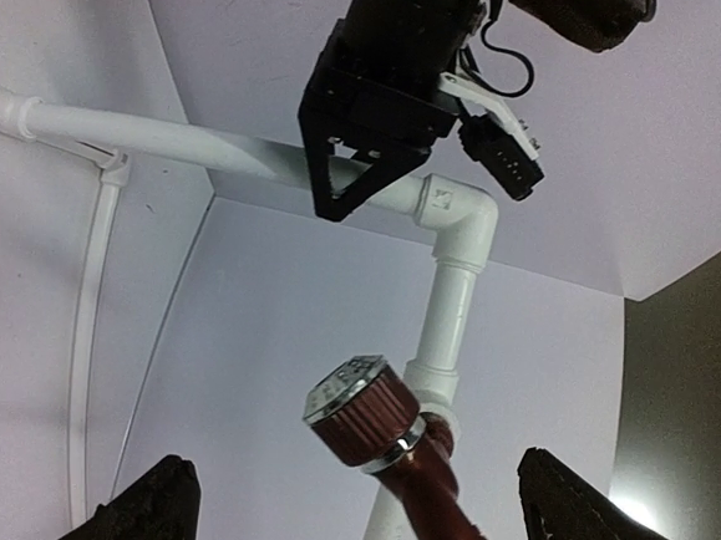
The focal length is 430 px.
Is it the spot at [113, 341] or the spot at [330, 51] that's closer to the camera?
spot at [330, 51]
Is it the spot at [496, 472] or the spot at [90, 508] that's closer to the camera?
spot at [90, 508]
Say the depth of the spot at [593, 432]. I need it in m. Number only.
0.716
